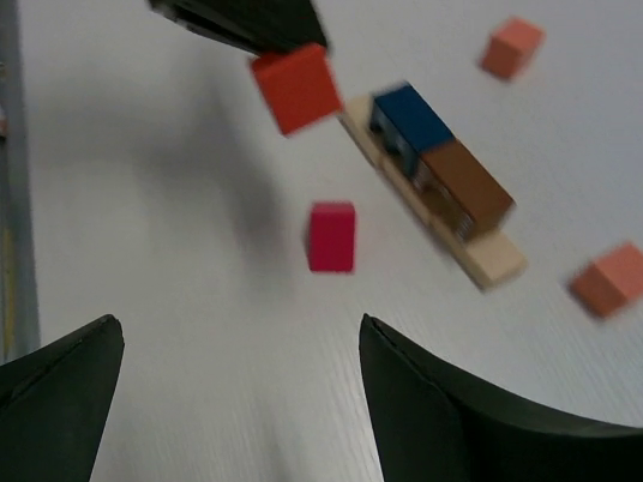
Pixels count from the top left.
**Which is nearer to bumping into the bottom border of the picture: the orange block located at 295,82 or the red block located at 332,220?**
the red block

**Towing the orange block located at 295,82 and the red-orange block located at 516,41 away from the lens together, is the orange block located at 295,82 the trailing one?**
yes

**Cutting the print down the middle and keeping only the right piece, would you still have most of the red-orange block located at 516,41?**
yes

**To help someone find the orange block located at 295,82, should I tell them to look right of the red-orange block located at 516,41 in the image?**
no

